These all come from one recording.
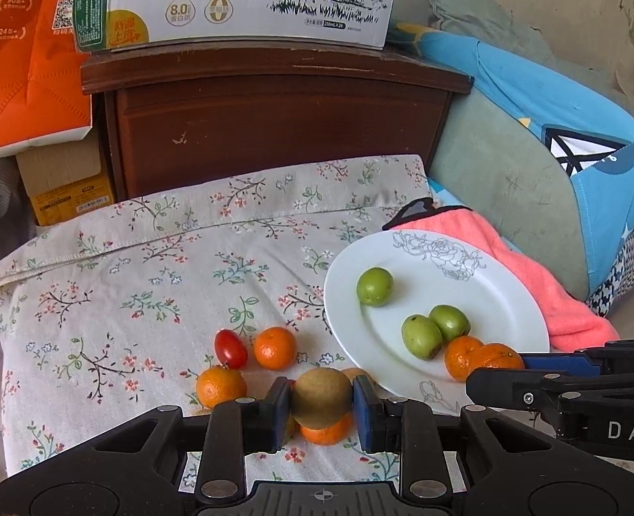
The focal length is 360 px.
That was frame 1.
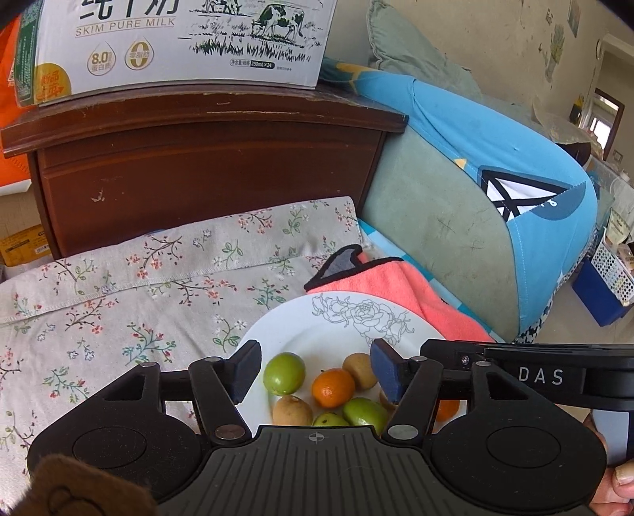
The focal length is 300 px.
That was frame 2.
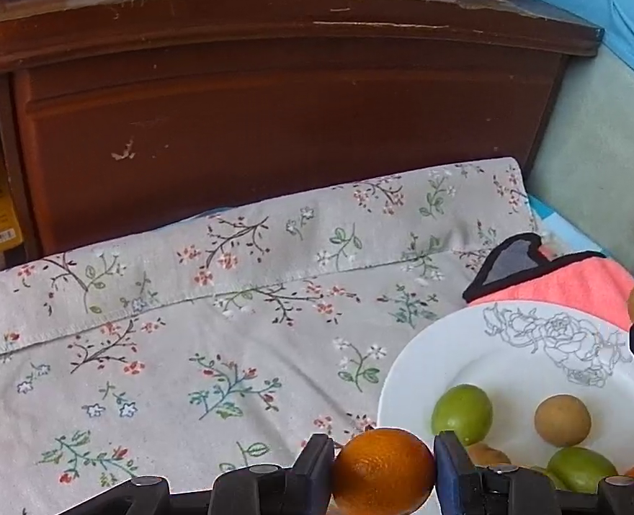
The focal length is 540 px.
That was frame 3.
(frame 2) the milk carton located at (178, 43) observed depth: 21cm.
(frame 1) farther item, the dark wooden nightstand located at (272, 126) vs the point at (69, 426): The dark wooden nightstand located at (272, 126).
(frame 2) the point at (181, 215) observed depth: 30cm.
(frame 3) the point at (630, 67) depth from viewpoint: 39cm.
